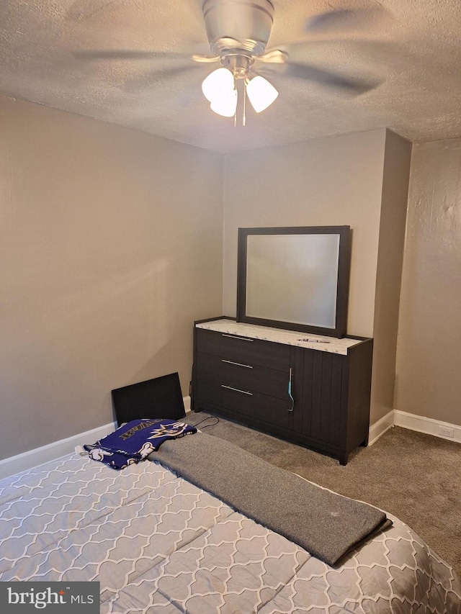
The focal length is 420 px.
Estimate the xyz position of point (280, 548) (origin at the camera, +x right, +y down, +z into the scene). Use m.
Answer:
(0.18, 0.86, 1.51)

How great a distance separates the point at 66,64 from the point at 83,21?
1.48ft

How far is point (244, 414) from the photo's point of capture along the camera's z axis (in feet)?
11.6

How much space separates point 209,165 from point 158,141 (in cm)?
61

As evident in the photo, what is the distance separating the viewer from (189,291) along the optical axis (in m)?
3.81

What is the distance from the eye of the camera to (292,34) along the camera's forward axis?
1.72 metres

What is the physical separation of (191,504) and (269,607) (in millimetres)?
571

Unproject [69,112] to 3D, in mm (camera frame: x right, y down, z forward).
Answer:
(-1064, -1285, 2791)

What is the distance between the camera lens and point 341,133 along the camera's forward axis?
317 cm

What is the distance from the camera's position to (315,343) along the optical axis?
309 centimetres

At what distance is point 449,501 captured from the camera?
2590 millimetres

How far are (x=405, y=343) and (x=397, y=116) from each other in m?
1.81

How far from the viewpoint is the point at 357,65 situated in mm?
1969

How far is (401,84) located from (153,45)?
4.18 ft

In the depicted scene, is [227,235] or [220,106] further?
[227,235]

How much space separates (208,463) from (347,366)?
1298 mm

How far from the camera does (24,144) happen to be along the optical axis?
261 cm

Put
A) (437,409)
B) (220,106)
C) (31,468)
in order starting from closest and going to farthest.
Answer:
(220,106) < (31,468) < (437,409)

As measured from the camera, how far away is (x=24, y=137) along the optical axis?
2.61 m

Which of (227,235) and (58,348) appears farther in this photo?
(227,235)

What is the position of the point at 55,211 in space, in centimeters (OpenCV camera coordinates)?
(-116, -63, 281)

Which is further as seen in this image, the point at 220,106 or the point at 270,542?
the point at 220,106

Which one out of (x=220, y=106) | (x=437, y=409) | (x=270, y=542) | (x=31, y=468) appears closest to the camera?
(x=270, y=542)
